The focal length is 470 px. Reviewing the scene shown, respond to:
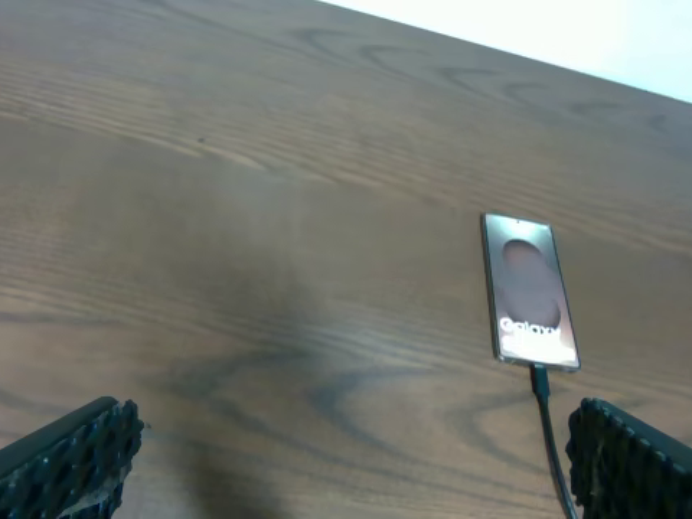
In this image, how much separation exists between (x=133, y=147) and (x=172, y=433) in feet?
0.87

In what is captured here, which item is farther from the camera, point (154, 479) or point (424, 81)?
point (424, 81)

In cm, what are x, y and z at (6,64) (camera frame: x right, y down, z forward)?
(-33.0, -19.0, 45.7)

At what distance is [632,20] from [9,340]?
817 mm

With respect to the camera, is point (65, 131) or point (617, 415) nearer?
point (617, 415)

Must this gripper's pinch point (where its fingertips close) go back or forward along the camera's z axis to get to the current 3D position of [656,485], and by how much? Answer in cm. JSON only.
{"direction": "back", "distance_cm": 2.2}

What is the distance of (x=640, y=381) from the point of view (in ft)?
1.36

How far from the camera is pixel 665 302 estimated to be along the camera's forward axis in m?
0.48

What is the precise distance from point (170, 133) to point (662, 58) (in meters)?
0.71

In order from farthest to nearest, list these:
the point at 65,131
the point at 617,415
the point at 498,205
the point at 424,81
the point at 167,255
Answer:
the point at 424,81
the point at 498,205
the point at 65,131
the point at 167,255
the point at 617,415

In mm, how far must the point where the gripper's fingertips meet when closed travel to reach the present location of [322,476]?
245

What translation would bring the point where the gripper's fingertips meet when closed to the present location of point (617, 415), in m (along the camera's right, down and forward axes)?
(0.049, -0.005, -0.010)

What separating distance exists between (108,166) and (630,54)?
2.390 ft

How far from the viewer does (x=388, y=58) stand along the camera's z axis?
0.61 meters

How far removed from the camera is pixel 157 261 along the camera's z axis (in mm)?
374

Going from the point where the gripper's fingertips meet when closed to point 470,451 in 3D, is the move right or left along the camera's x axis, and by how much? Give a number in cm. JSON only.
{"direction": "right", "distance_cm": 9.2}

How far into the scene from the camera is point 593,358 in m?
0.42

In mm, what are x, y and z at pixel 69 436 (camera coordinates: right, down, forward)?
(-46, 30, 79)

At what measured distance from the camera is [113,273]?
0.36 m

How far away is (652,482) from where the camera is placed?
0.243 feet

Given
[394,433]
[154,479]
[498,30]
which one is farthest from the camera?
[498,30]

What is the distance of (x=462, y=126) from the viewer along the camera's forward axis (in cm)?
56.8

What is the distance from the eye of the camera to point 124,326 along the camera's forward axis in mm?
340

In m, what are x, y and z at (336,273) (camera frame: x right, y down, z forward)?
(-0.008, 0.012, 0.406)

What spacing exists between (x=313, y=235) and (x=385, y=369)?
136 millimetres

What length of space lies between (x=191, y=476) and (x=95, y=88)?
38.1 centimetres

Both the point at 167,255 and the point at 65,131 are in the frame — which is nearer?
the point at 167,255
